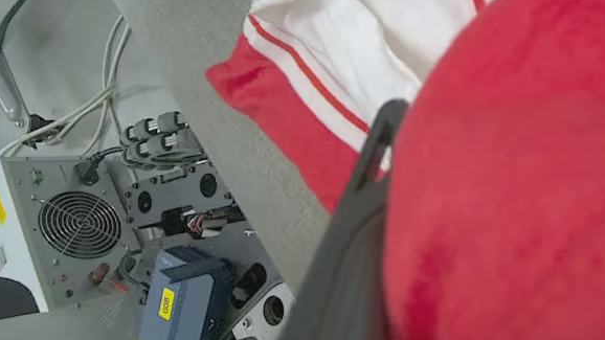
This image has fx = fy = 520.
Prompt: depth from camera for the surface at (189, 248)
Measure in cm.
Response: 63.9 centimetres

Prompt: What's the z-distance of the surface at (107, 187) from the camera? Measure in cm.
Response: 96.2 centimetres

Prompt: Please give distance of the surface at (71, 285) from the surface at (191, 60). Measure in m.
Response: 0.699 metres

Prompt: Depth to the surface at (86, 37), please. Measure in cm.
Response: 115.1 centimetres

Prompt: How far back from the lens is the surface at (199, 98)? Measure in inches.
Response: 10.8 inches

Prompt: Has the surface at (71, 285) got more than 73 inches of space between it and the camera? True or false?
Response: False

